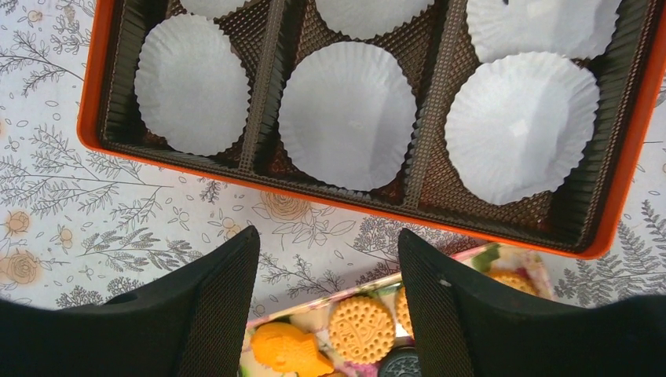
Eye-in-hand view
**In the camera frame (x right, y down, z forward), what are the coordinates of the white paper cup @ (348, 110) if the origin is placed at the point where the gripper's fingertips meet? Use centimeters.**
(1.1, -7.3, 7.3)

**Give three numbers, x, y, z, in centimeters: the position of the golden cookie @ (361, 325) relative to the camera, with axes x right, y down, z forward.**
(1.9, 9.4, 23.9)

